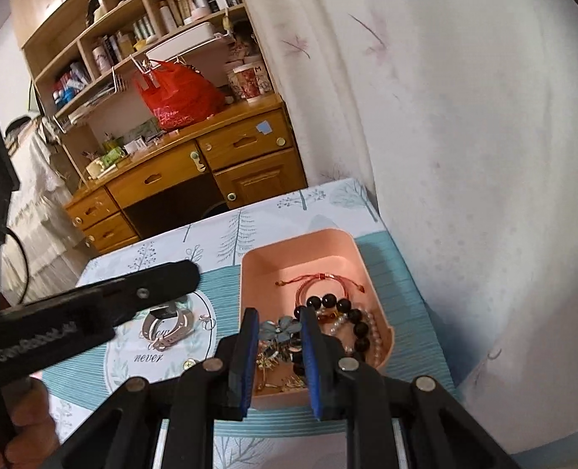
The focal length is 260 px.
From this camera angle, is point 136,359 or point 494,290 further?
point 136,359

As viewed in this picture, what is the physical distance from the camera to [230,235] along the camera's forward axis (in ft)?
1.36

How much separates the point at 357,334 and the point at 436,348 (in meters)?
0.08

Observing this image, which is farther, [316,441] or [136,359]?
[136,359]

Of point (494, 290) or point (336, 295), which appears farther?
point (336, 295)

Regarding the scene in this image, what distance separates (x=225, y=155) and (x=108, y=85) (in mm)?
771

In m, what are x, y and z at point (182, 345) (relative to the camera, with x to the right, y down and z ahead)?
(-0.131, 0.137, 0.276)

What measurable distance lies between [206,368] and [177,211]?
5.052ft

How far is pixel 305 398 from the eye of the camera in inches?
7.06

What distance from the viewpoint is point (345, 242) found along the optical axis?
0.956 feet

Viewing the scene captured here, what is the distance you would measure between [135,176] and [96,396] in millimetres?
925

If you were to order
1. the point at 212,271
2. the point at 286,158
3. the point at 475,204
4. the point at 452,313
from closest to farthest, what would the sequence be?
the point at 475,204, the point at 452,313, the point at 212,271, the point at 286,158

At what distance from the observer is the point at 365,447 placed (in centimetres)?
4.3

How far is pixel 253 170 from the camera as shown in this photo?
38.72 inches

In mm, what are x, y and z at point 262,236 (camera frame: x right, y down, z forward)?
(-41, 3, 392)

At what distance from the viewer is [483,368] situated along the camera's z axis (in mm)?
134

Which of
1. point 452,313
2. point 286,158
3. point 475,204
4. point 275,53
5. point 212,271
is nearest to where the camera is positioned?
point 475,204

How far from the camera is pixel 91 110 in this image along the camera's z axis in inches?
34.20

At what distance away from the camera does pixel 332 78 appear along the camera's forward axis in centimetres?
35.5

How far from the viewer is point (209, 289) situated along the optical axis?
33.9 centimetres

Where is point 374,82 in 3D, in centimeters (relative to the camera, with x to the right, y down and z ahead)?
(7.0, -12.3, 17.3)

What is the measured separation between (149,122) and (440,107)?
1.58 metres

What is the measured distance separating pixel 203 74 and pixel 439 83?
1.38 meters
